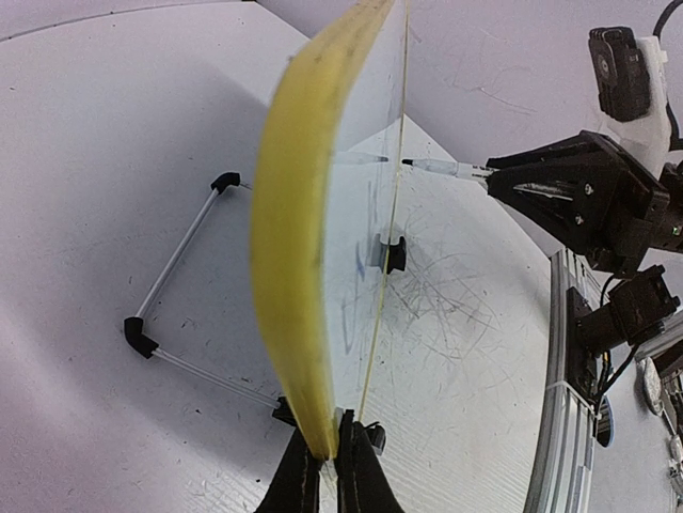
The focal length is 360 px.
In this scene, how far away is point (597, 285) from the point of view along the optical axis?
0.569 m

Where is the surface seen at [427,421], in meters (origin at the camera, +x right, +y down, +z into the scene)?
(0.074, 0.133, 0.255)

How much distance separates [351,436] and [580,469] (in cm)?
39.8

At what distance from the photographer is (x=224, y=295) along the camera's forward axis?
0.761 feet

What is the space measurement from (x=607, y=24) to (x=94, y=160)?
65.2 centimetres

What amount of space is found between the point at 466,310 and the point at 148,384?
0.983 feet

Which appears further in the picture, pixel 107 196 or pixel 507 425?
pixel 507 425

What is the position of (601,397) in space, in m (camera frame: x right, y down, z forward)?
(0.363, 0.198, 0.369)

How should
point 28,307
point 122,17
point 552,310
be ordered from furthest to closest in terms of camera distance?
point 552,310 → point 122,17 → point 28,307

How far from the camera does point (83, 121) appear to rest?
24.2cm

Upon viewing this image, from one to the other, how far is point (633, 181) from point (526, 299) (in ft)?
1.001

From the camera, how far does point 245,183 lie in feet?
0.974

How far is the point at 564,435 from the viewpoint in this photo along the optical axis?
308 mm

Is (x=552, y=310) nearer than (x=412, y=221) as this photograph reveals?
No

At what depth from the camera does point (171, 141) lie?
27.9 cm

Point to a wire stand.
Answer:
(176,251)

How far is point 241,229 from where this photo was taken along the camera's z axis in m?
0.269

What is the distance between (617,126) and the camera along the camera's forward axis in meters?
0.162
